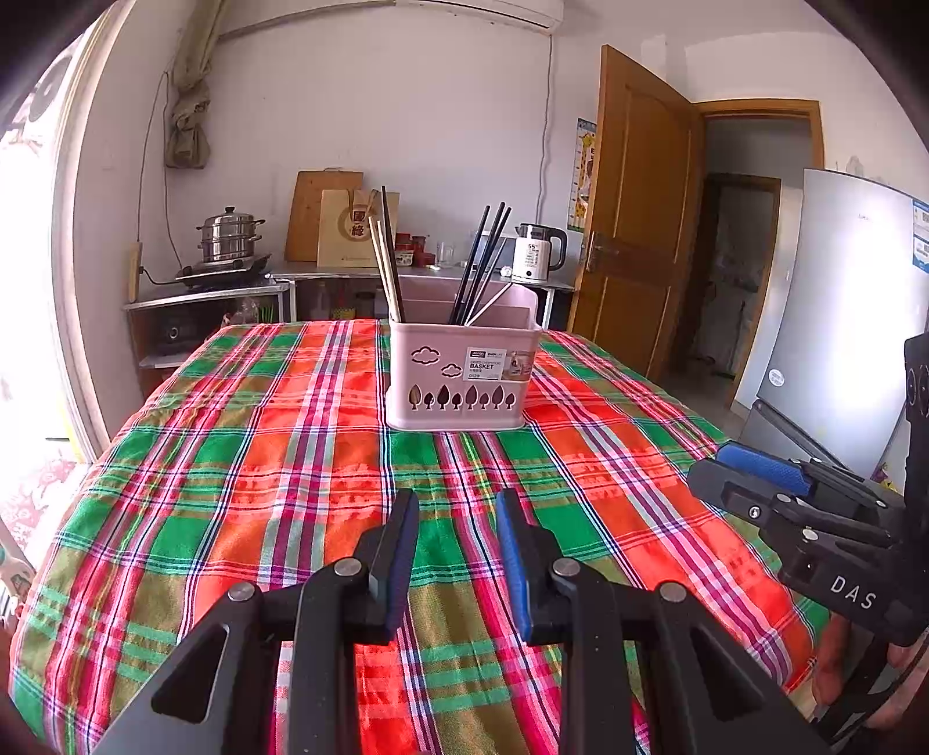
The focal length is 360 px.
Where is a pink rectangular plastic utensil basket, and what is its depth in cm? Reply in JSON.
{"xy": [462, 378], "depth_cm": 34.3}
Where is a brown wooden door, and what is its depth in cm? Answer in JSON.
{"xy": [638, 214], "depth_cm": 131.6}
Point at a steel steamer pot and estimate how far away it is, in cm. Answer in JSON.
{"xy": [230, 236], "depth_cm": 105.1}
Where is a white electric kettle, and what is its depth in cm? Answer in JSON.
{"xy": [536, 252], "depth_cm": 127.5}
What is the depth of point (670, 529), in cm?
25.6
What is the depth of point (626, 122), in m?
1.065
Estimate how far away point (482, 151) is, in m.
1.407
